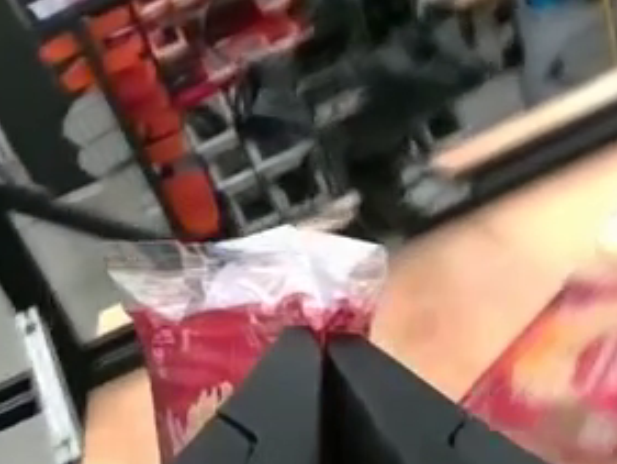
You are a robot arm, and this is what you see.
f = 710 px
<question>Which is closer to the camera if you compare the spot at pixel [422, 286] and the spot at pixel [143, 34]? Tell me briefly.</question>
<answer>Looks like the spot at pixel [422, 286].</answer>
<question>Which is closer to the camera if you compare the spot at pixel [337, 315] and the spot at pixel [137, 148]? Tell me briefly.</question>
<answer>Looks like the spot at pixel [337, 315].</answer>
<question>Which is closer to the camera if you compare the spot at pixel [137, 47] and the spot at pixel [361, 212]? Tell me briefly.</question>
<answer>Looks like the spot at pixel [361, 212].</answer>
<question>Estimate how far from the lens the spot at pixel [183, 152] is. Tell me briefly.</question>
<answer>2.69 m from the camera.</answer>
